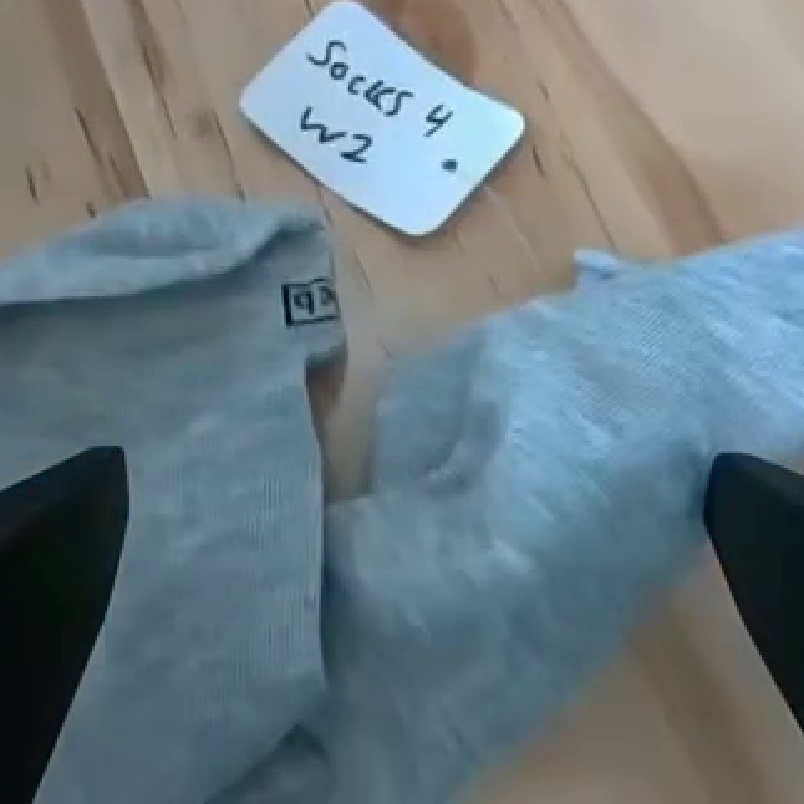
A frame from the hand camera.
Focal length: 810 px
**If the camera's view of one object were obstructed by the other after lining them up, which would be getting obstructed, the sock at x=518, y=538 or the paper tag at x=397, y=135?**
the paper tag

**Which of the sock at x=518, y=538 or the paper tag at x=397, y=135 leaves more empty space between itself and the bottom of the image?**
the paper tag

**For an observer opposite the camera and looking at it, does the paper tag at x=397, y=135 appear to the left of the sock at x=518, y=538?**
no

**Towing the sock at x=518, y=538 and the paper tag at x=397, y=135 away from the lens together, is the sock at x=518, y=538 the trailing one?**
yes

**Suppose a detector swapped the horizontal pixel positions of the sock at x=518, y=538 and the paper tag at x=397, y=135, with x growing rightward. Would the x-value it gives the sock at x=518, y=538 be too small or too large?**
too small

